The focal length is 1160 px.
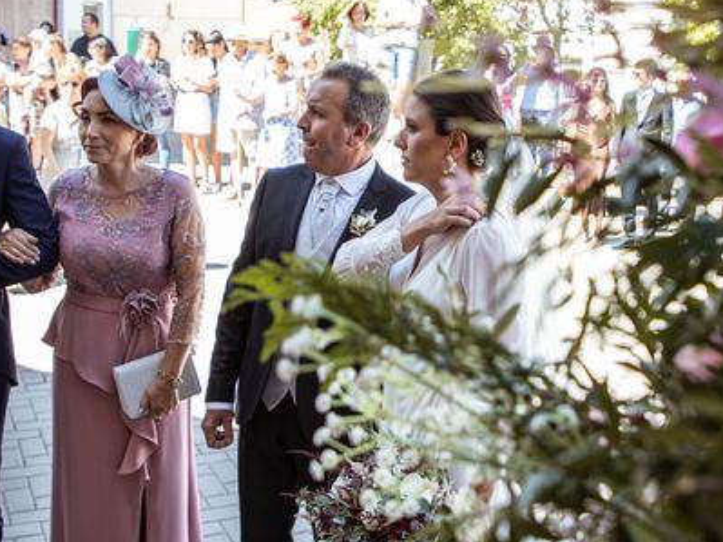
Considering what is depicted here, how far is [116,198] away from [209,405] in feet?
2.52

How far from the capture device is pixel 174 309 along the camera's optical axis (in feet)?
13.0

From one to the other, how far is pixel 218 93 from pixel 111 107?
1183 cm

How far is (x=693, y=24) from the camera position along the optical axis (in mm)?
1062

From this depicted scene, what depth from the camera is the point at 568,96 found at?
43.3 inches

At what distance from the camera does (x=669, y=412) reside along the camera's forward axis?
1.16 m

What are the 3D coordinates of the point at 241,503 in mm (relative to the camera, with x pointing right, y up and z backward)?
(-407, -789, -3939)

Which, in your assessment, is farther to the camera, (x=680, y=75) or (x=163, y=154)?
(x=163, y=154)

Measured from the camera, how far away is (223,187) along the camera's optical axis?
15869mm

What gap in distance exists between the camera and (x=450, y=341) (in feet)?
3.44

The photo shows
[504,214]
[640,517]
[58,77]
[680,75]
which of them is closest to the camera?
[640,517]

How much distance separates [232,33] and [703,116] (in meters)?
14.7

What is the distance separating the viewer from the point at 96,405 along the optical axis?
4.00 m

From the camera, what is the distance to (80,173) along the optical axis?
405 cm

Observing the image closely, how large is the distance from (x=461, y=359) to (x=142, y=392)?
3011mm

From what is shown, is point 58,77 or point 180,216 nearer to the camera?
point 180,216

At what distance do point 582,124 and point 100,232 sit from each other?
2.94m

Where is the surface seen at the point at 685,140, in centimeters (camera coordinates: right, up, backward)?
(26, 11, -96)

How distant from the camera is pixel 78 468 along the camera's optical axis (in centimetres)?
404

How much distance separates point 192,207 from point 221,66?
38.3 feet

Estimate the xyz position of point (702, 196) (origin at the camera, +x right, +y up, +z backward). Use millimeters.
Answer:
(292, 64, -1007)

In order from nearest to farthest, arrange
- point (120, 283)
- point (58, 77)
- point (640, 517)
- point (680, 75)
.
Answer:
1. point (640, 517)
2. point (680, 75)
3. point (120, 283)
4. point (58, 77)
